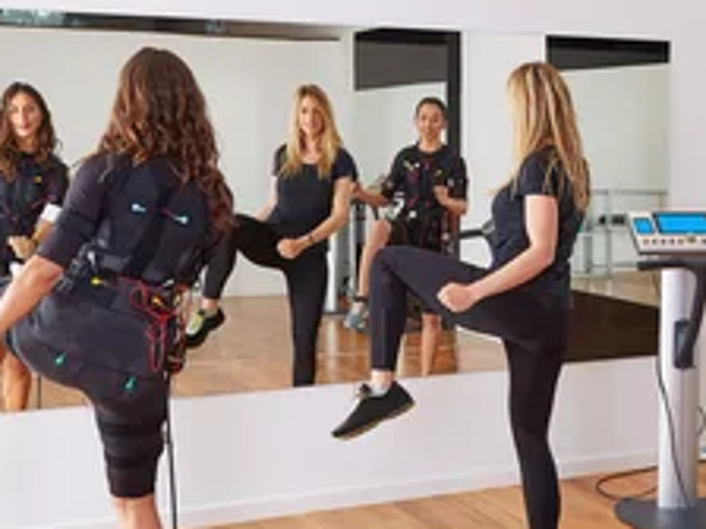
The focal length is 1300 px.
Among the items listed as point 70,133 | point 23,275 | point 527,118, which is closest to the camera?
point 23,275

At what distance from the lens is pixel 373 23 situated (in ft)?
14.8

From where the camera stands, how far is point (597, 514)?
176 inches

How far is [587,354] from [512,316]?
163 centimetres

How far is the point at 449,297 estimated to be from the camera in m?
3.51

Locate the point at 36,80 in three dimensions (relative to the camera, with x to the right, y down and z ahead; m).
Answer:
(-0.96, -0.57, 4.12)

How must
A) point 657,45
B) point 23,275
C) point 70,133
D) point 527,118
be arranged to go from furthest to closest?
1. point 657,45
2. point 70,133
3. point 527,118
4. point 23,275

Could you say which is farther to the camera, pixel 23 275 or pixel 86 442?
pixel 86 442

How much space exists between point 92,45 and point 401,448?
176 cm

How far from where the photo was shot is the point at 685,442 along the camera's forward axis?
14.2 ft

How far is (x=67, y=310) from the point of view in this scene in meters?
2.96

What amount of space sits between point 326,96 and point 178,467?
4.42ft

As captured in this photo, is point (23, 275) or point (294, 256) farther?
point (294, 256)

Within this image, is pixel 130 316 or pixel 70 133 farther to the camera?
pixel 70 133

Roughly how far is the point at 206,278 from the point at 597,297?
1512 millimetres

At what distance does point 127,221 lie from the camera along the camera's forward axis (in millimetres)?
2892

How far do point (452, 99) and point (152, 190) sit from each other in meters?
1.92

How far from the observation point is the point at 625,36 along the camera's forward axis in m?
4.90

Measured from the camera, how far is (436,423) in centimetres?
477

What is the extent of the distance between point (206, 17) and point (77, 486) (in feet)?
5.18

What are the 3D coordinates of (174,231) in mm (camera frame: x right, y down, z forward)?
(-387, -74, 2935)

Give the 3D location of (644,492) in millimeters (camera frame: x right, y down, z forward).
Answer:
(1086, 853, 4745)

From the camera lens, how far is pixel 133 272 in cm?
294
